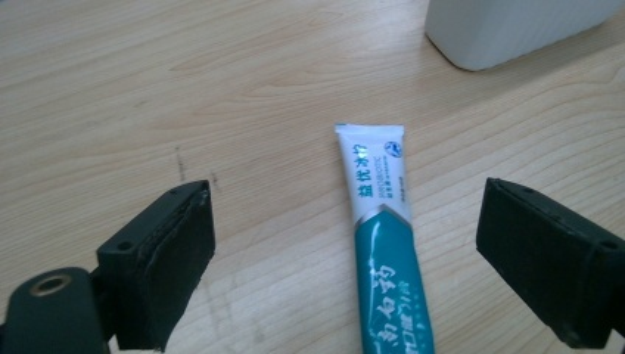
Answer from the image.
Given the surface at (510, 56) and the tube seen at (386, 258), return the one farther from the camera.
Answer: surface at (510, 56)
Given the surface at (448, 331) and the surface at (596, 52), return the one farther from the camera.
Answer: surface at (596, 52)
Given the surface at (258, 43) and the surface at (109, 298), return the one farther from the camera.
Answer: surface at (258, 43)
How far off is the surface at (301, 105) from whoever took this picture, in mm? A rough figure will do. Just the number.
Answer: 243
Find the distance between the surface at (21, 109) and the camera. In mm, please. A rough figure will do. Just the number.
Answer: 262
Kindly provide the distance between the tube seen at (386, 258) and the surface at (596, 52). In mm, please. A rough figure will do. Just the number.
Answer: 239
